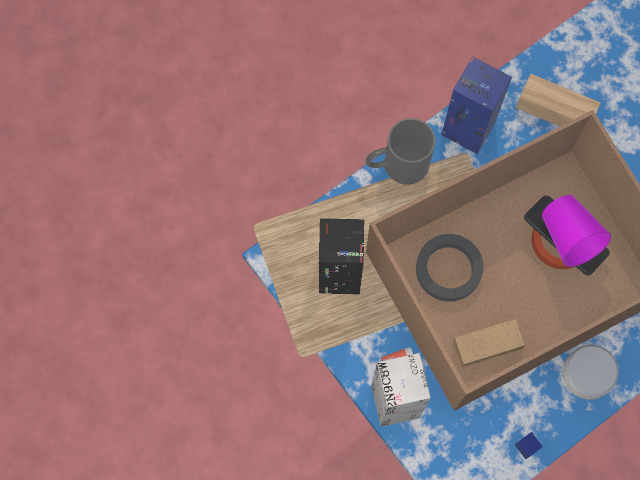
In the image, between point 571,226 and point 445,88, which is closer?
point 571,226

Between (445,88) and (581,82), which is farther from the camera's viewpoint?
(445,88)

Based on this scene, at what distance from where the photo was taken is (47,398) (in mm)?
2833

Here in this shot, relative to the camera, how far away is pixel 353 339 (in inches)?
80.16

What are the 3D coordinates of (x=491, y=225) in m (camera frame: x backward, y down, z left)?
(-2.086, -0.024, -0.287)

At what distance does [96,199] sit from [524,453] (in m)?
1.384

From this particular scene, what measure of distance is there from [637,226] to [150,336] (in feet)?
4.187

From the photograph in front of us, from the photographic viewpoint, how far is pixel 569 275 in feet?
6.766

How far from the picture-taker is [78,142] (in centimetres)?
300.3

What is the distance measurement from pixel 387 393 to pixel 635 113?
0.717 metres

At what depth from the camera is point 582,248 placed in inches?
79.41

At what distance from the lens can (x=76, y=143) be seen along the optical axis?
3002 millimetres

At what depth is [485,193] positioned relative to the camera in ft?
6.867

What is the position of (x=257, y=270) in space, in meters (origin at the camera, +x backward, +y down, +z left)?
(-2.069, 0.051, 0.104)

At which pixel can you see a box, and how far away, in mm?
[488,343], 2000 mm

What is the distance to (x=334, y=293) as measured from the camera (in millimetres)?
2054

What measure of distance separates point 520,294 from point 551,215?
150 millimetres

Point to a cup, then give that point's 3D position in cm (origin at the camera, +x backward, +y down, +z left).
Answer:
[574,231], at (-195.0, -1.3, -39.9)

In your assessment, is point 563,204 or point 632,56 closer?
point 563,204
